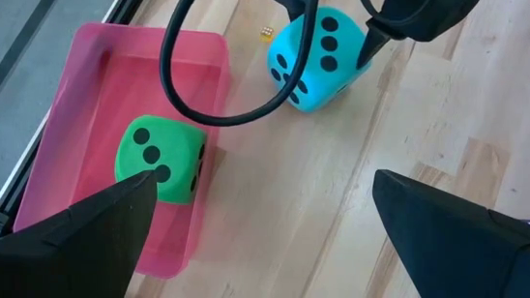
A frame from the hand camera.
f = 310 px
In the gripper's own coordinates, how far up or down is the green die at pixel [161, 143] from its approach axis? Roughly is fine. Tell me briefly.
The gripper should go 6 cm down.
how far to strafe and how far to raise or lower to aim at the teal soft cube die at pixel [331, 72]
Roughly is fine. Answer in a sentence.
To point right at the teal soft cube die at pixel [331, 72], I need to shift 8 cm right and 0 cm up.
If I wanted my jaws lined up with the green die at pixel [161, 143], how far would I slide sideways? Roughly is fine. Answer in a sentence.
The left/right gap between the gripper fingers and the green die at pixel [161, 143] measures 8 cm left.
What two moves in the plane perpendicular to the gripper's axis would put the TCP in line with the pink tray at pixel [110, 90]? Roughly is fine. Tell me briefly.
Move 18 cm left and 4 cm down.
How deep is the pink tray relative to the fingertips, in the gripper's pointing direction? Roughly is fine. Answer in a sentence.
The forward offset of the pink tray from the gripper's fingertips along the gripper's pointing direction is 31 cm.
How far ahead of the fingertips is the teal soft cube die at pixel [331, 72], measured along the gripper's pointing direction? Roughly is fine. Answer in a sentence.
Projected onto the approach axis, the distance from the fingertips to the teal soft cube die at pixel [331, 72] comes to 20 cm.
